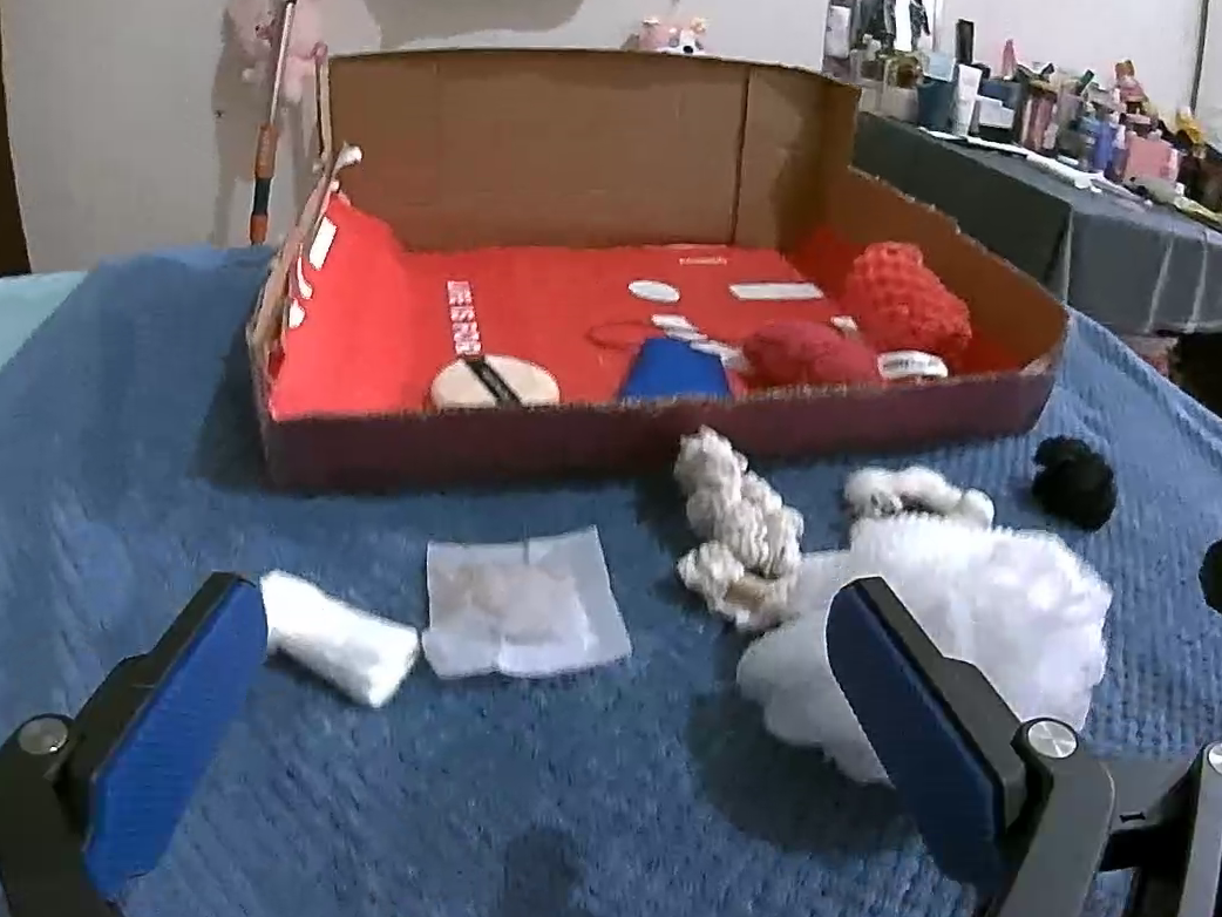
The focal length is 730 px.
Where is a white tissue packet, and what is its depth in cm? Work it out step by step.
Location: (513, 609)
Opposite edges: (431, 614), (614, 597)
Size in the image = √((614 − 431)² + (614 − 597)²) = 184 px
Actual size ≈ 5.5 cm
Distance = focal length × actual size / size in the image = 730 × 5.5 / 184 = 21.8 cm
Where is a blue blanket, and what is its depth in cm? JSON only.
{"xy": [467, 916], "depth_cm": 12.8}
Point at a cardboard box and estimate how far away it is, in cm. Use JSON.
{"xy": [708, 160], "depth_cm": 48.1}
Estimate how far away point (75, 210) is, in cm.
131.0
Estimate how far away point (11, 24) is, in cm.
108.2
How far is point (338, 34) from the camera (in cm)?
121.1
